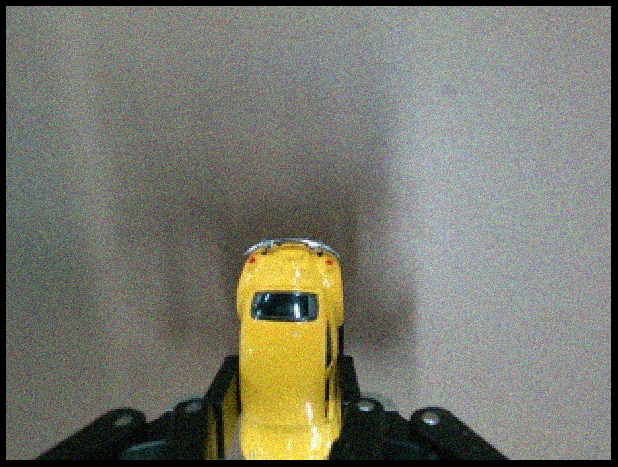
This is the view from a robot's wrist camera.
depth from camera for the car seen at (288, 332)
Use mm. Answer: 139 millimetres
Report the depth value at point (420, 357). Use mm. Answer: 170 millimetres
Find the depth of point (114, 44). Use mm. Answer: 159 millimetres
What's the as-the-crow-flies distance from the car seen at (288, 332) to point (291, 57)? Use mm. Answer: 113 millimetres
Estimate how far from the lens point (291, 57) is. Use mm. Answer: 154 millimetres
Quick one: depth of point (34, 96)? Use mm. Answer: 165 millimetres
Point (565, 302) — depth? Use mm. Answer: 160 millimetres
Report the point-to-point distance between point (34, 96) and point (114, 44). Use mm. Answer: 45 millimetres
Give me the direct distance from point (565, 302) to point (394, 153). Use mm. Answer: 100 millimetres
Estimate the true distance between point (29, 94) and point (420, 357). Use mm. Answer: 216 millimetres
